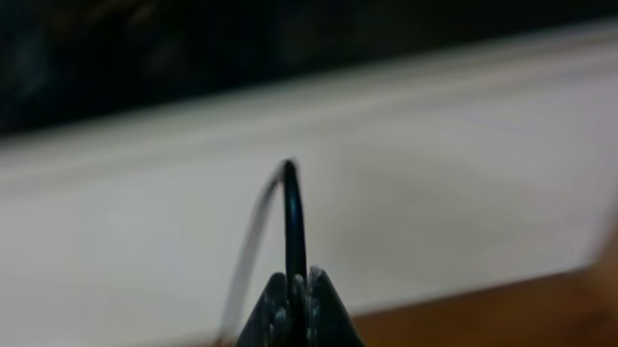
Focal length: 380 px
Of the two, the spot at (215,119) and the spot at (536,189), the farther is the spot at (536,189).
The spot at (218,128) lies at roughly 363 millimeters from the camera.
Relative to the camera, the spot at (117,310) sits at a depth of 508 millimeters.
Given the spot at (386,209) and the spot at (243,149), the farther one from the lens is the spot at (386,209).
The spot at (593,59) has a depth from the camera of 369 millimeters.
